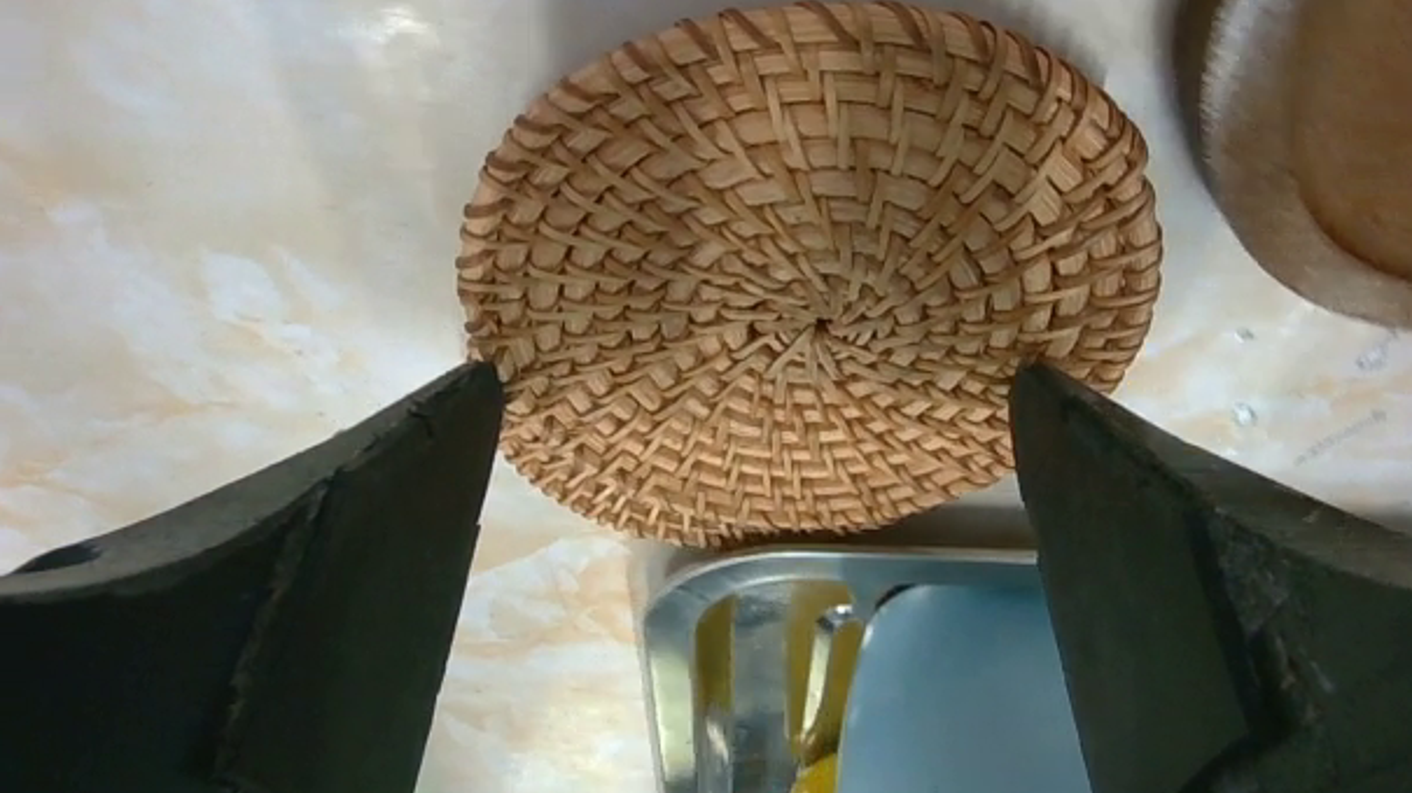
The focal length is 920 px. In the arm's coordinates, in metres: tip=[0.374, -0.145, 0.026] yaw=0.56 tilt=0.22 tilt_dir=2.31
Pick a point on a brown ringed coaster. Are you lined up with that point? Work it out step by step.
Brown ringed coaster: pixel (1368, 57)
Where the gripper would land: (752, 387)
Offset right in the picture ≈ 0.077 m
Offset up in the picture ≈ 0.057 m
Picture right, in the arm's axes = (cos(yaw), sin(yaw)) = (cos(0.56), sin(0.56)) = (0.847, 0.531)
Picture up, in the arm's axes = (-sin(yaw), cos(yaw)) = (-0.531, 0.847)
Move = offset right * picture right + offset up * picture up = 0.077 * (0.847, 0.531) + 0.057 * (-0.531, 0.847) = (0.035, 0.089) m
Target = tip + move = (0.374, -0.145) + (0.035, 0.089) = (0.409, -0.056) m
Distance to move = sqrt(0.035^2 + 0.089^2) = 0.096 m
Lined up (within 0.02 m)? 0.096 >= 0.02, so no
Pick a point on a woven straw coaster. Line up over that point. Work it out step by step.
Woven straw coaster: pixel (806, 269)
Where the gripper would land: (752, 387)
Offset right in the picture ≈ 0.008 m
Offset up in the picture ≈ 0.024 m
Picture right, in the arm's axes = (cos(yaw), sin(yaw)) = (cos(0.56), sin(0.56)) = (0.847, 0.531)
Picture up, in the arm's axes = (-sin(yaw), cos(yaw)) = (-0.531, 0.847)
Move = offset right * picture right + offset up * picture up = 0.008 * (0.847, 0.531) + 0.024 * (-0.531, 0.847) = (-0.006, 0.025) m
Target = tip + move = (0.374, -0.145) + (-0.006, 0.025) = (0.368, -0.120) m
Distance to move = sqrt((-0.006)^2 + 0.025^2) = 0.026 m
Already lined up (within 0.02 m)? 0.026 >= 0.02, so no
